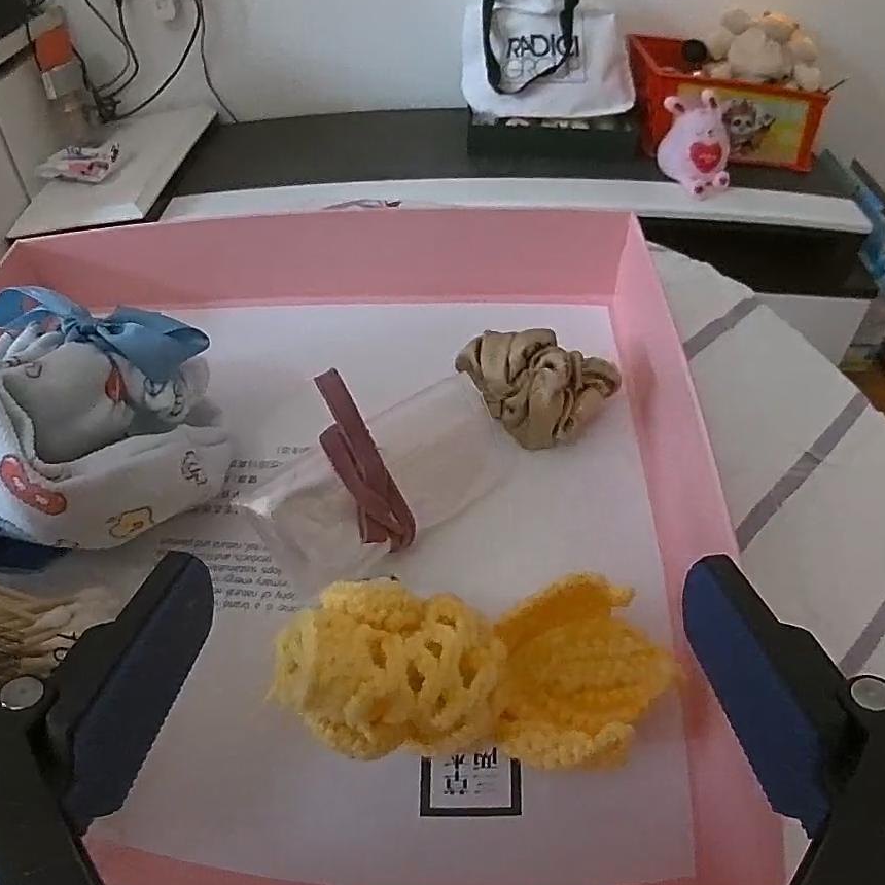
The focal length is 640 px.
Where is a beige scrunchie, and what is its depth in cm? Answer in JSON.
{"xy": [539, 385], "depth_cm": 21.2}
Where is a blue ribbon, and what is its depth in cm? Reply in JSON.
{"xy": [163, 342], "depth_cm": 18.6}
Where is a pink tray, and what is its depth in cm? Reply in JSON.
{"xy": [668, 385], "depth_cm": 20.4}
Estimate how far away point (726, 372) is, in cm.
25.0
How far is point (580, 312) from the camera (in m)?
0.279
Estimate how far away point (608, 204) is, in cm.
93.8
